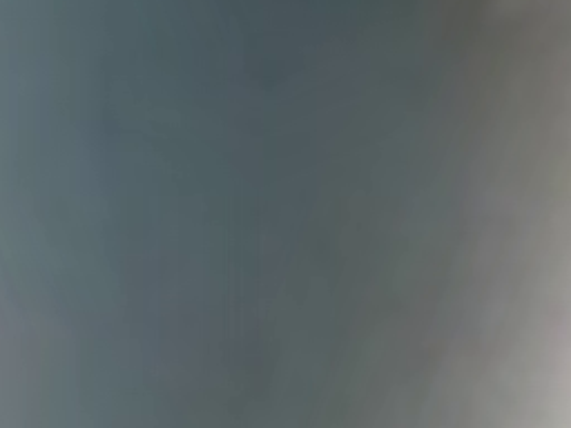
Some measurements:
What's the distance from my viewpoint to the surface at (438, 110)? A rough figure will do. 5cm
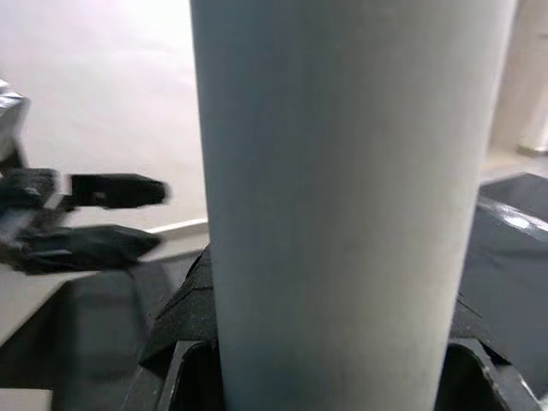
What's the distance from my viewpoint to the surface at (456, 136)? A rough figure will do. 5cm
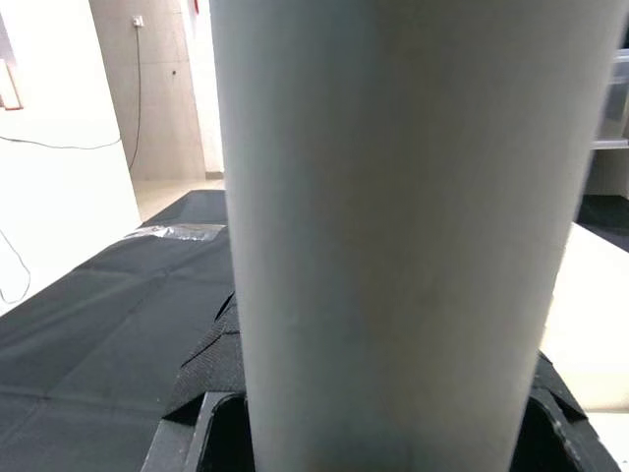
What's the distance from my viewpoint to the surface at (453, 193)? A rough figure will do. 5cm
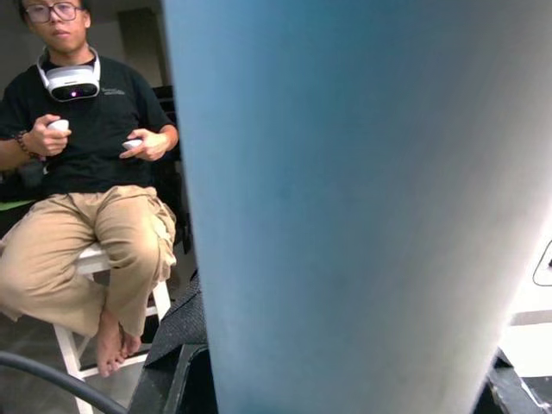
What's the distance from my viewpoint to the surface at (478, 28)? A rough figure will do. 4cm
